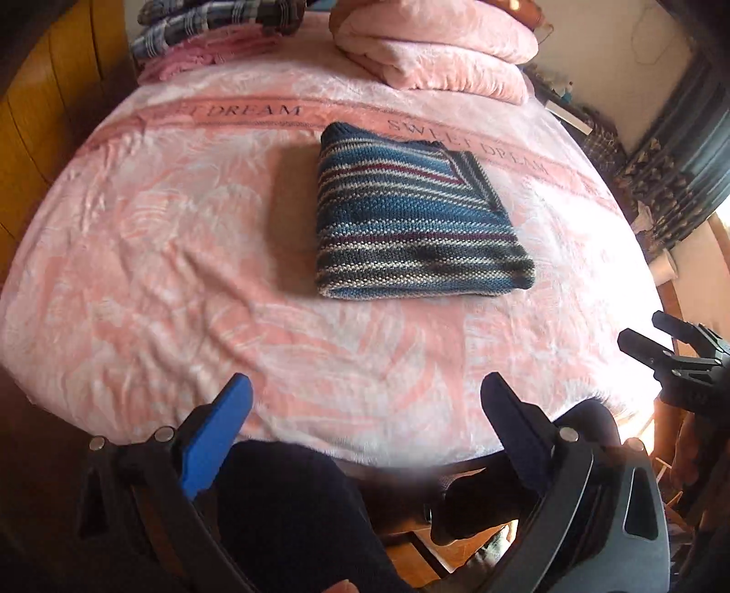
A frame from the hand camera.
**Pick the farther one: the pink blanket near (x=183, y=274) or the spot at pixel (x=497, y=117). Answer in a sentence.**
The spot at pixel (x=497, y=117) is the farther one.

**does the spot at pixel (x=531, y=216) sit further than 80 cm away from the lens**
No.

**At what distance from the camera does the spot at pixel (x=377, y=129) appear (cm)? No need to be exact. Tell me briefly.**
Maybe 45 cm.

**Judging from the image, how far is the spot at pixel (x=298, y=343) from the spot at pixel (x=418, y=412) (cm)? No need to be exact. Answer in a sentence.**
It comes to 14 cm.

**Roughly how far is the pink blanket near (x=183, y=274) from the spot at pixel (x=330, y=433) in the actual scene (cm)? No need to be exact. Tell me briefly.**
About 24 cm apart.

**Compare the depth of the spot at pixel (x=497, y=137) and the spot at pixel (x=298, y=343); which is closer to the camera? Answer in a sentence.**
It looks like the spot at pixel (x=298, y=343) is nearer.

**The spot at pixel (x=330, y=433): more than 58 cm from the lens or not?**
No.

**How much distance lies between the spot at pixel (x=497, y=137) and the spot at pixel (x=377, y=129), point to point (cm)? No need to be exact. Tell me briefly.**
Just about 33 cm.

